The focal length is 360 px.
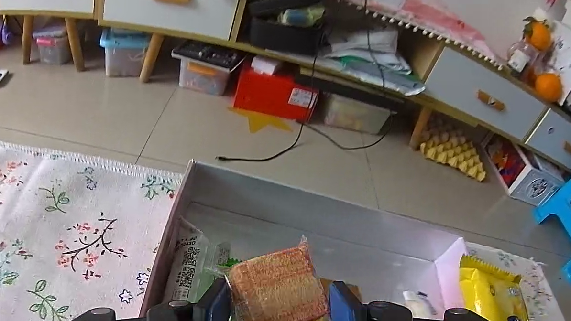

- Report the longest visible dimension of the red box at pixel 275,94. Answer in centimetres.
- 22.4 centimeters
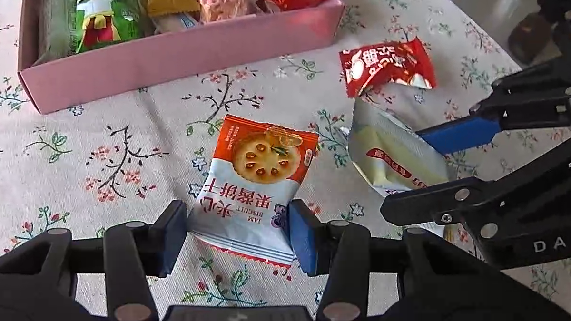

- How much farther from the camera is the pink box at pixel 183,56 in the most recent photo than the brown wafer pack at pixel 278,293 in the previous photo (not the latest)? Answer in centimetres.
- 9.7 centimeters
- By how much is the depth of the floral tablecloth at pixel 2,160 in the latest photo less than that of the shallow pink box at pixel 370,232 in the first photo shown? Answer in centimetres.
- 9.8 centimeters
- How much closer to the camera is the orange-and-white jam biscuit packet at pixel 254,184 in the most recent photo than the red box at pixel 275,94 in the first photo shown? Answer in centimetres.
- 79.5 centimeters
